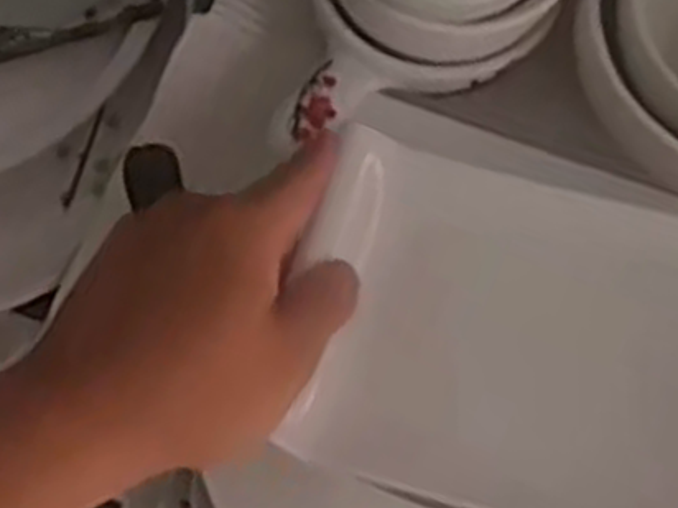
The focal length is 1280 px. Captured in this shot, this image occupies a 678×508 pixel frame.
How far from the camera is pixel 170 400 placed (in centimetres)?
40.4

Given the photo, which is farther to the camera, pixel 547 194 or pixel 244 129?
pixel 244 129

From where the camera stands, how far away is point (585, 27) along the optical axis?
527 millimetres

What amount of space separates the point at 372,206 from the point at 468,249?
3.9 centimetres

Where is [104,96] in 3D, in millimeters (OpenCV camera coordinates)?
(-108, -73, 584)

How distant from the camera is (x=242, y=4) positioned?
0.570 metres

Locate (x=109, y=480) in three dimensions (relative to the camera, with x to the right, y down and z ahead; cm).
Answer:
(-7.2, 7.1, 40.3)

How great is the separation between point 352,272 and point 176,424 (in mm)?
98

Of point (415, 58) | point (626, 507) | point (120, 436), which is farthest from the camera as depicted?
point (415, 58)

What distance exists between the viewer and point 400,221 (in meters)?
0.479

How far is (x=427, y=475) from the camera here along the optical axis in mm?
446

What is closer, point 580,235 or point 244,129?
point 580,235

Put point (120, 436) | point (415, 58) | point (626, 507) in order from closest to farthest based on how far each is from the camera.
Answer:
point (120, 436)
point (626, 507)
point (415, 58)

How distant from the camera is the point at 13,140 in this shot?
57.4 centimetres

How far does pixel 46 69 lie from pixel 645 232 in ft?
0.909

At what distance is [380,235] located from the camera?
0.477 metres

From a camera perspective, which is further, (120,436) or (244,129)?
(244,129)

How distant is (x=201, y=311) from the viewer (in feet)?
1.338

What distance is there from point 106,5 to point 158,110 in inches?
2.76

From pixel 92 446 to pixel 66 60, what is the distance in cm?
23.6

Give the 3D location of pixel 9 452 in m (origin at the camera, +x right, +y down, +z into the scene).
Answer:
(-0.103, 0.062, 0.401)

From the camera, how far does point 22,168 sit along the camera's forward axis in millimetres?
574

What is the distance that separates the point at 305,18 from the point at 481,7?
0.103 metres
